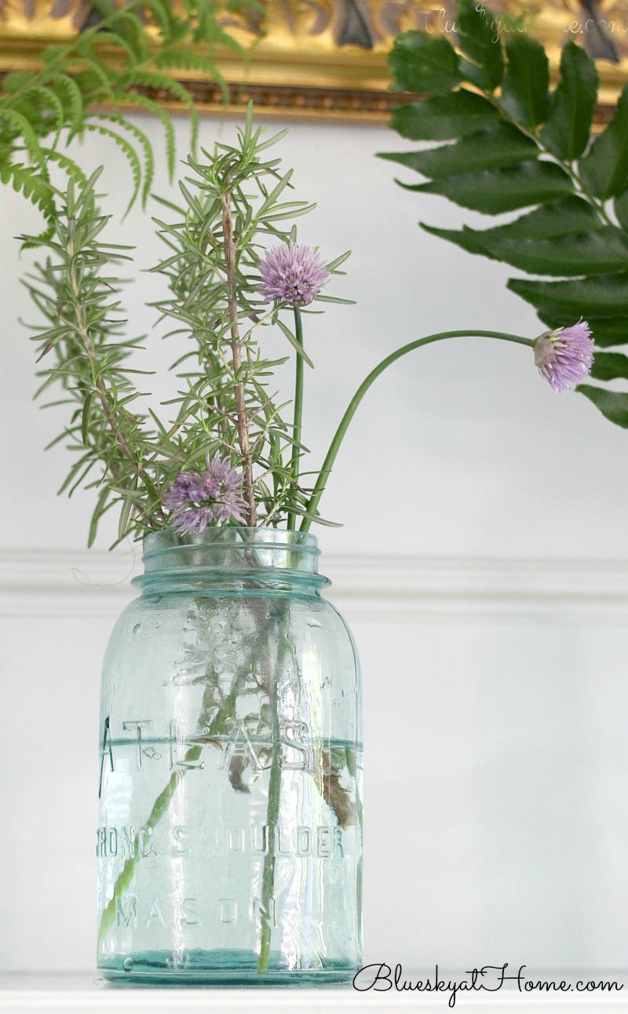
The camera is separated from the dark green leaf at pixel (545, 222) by 75.9 centimetres.
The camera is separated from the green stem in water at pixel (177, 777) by 62.2 centimetres.
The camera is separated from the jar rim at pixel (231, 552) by 63.1 centimetres.
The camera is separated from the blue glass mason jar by 61.9 centimetres.
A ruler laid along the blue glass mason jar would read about 17.3 centimetres.
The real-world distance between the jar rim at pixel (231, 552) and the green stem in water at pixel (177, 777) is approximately 8.7 centimetres.
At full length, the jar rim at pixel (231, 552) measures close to 6.7 centimetres.
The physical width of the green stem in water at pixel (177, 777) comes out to 0.4 centimetres.
